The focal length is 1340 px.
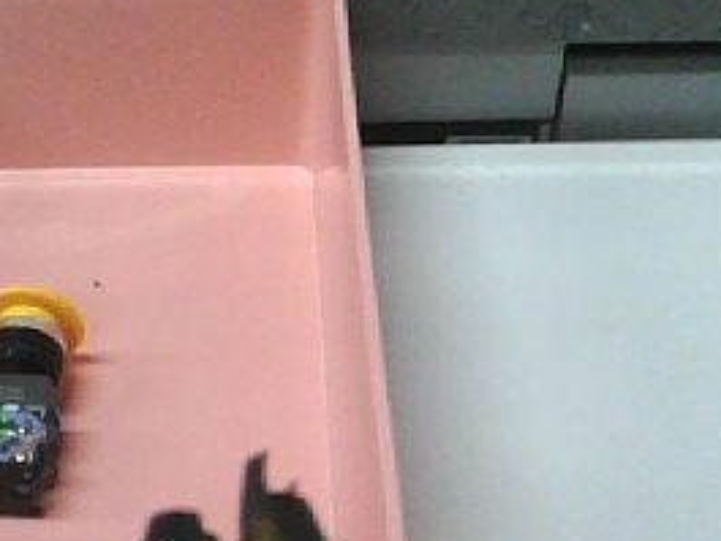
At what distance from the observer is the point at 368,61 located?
1.932 ft

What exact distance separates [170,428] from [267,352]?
51mm

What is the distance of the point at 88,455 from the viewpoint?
0.46 m

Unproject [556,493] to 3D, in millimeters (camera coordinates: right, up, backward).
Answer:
(65, -75, -463)

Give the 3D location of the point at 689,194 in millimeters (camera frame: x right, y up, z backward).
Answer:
(137, 32, -586)

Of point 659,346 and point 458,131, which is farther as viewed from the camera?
point 458,131

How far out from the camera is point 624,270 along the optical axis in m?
0.55

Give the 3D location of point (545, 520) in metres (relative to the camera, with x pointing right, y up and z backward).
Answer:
(0.060, -0.082, -0.454)

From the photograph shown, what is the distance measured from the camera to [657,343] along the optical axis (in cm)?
51.8

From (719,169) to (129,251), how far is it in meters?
0.26

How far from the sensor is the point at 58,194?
566 millimetres

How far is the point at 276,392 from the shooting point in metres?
0.49

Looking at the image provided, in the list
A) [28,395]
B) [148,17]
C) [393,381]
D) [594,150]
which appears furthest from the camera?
[594,150]

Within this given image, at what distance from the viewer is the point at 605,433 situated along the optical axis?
48.4 cm

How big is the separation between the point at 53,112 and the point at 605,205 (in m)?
0.24

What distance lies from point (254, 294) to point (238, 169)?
79 millimetres

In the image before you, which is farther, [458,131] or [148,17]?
[458,131]

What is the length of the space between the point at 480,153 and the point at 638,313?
112mm

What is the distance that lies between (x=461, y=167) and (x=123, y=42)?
15.8 centimetres

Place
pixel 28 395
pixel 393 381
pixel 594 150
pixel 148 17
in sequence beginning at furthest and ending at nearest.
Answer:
pixel 594 150, pixel 148 17, pixel 393 381, pixel 28 395

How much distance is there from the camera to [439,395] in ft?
1.62

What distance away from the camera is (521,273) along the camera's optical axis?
545mm

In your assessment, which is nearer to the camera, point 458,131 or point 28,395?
point 28,395
